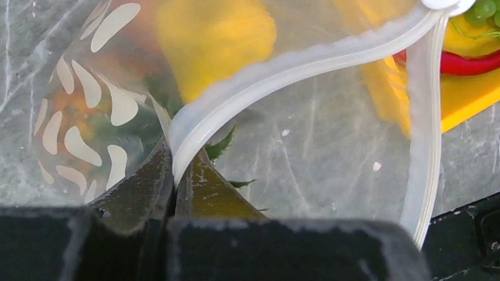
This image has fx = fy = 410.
Question: Is the gripper's horizontal pixel coordinate smaller or larger than the red chili near [459, 65]'s, when x is measured from the left edge of the camera image?
Answer: smaller

Question: Where would you grab the red chili near [459, 65], its right or left side, to pull it in toward the middle of the image?
Answer: left

